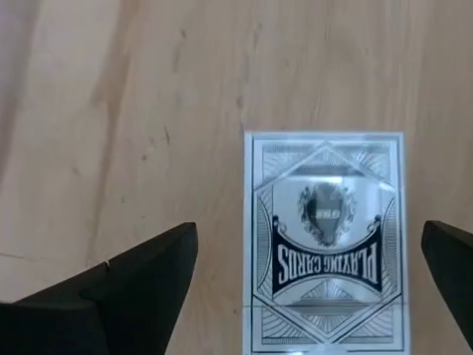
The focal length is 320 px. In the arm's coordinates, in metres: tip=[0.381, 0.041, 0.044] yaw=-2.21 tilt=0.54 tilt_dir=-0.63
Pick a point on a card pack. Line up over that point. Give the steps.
Card pack: pixel (325, 242)
Spot straight below the gripper: (305, 234)
Offset right in the image ≈ 0.008 m
Offset up in the image ≈ -0.002 m
Image right, in the arm's axes = (cos(yaw), sin(yaw)) = (cos(-2.21), sin(-2.21)) = (-0.597, -0.803)
Image up, in the arm's axes = (-sin(yaw), cos(yaw)) = (0.803, -0.597)
Move = offset right × image right + offset up × image up = 0.008 × (-0.597, -0.803) + (-0.002) × (0.803, -0.597) = (-0.006, -0.005) m
New position = tip + move = (0.381, 0.041) + (-0.006, -0.005) = (0.375, 0.036) m
Distance to move = √((-0.006)² + (-0.005)²) = 0.008 m
Lined up before moving (within 0.02 m)? 0.008 < 0.02, so yes
